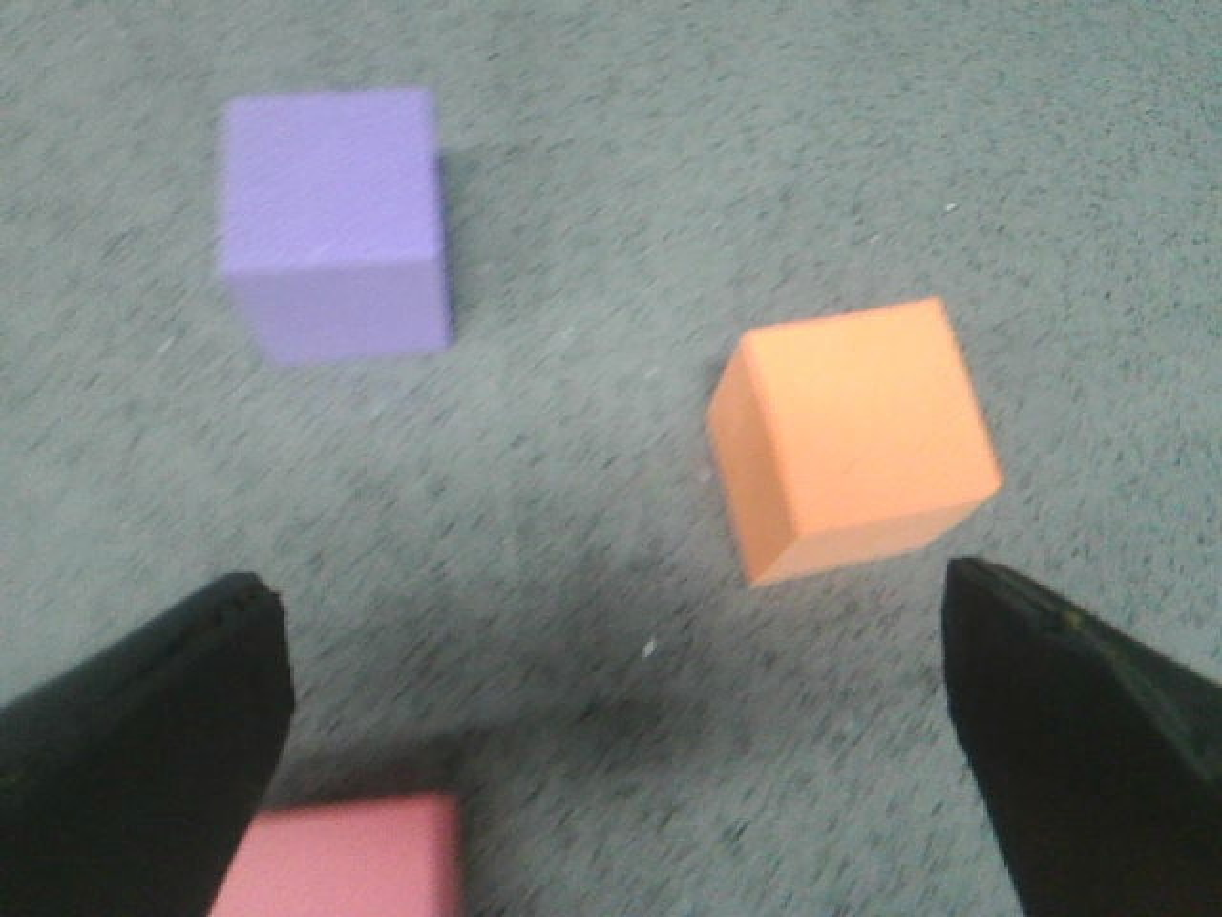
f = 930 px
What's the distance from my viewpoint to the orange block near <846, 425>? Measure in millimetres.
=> 255 millimetres
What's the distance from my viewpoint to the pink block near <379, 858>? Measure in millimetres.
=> 205 millimetres
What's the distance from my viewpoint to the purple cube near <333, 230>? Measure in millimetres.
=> 267 millimetres
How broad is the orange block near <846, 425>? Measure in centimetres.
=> 8.0 centimetres
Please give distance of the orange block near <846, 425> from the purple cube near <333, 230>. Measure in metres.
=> 0.154 metres
